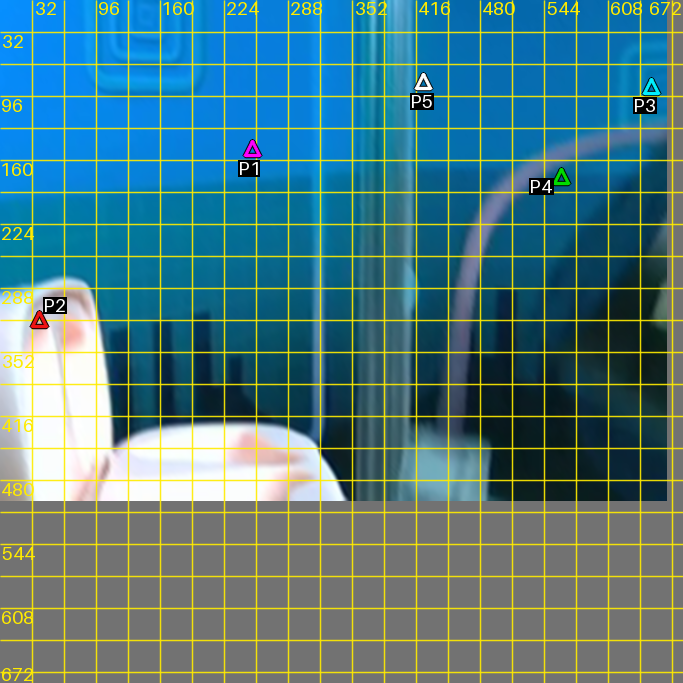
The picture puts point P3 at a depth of 765 millimetres.
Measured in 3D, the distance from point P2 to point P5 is 842 millimetres.
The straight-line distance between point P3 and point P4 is 103 millimetres.
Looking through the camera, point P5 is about 892 millimetres away.
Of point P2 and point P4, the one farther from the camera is point P4.
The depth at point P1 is 797 millimetres.
